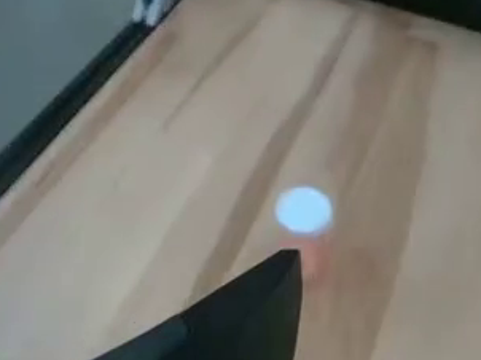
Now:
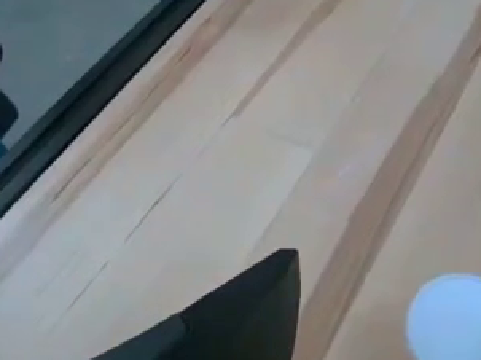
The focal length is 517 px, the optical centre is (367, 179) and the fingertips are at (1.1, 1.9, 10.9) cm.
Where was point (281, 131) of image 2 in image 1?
[193, 143]
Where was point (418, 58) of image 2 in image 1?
[280, 94]
